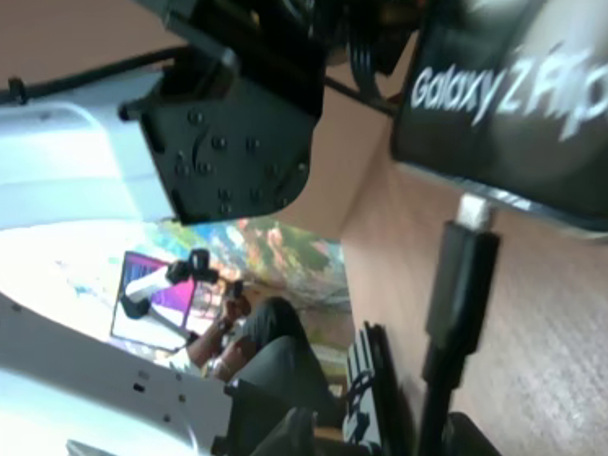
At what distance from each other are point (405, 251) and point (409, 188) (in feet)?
0.302

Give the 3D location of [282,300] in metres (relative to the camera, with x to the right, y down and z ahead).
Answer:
(-0.063, 0.234, 1.727)

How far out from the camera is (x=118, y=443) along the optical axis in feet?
1.175

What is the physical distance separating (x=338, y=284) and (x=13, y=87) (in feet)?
6.898

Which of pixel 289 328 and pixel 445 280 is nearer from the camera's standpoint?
pixel 445 280

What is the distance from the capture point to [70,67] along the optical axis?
0.796m

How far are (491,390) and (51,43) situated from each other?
73.6 centimetres

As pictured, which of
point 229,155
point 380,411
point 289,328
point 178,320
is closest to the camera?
point 229,155

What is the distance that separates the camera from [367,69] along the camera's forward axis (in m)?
0.182

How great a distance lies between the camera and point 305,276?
229.7 cm

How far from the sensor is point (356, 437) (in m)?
0.470

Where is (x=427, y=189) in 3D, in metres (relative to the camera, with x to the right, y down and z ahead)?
(0.138, -0.042, 0.576)

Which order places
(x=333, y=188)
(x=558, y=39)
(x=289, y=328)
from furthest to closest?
(x=289, y=328) → (x=333, y=188) → (x=558, y=39)

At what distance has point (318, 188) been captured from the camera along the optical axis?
0.877 meters

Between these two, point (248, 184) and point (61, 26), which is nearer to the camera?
point (248, 184)

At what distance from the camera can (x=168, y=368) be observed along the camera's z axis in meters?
0.387

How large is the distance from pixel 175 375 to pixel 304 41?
263mm

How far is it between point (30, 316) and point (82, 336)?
3.2 cm

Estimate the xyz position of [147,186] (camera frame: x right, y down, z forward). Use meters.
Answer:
(-0.067, -0.018, 0.244)

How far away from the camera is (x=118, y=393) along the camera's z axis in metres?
0.353

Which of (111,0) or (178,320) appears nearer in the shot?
(111,0)

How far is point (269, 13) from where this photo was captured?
213 mm

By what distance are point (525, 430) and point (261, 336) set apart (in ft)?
4.614
